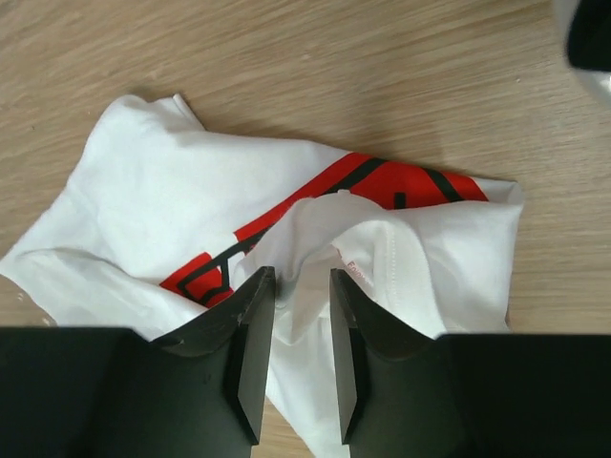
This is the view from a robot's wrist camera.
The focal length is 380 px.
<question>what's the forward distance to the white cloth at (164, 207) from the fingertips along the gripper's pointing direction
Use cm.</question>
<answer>10 centimeters</answer>
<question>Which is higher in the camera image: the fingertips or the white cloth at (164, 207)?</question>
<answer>the white cloth at (164, 207)</answer>
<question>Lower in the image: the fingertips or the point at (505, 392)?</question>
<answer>the point at (505, 392)</answer>
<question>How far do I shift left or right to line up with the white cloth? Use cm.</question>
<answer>10 centimeters to the left</answer>
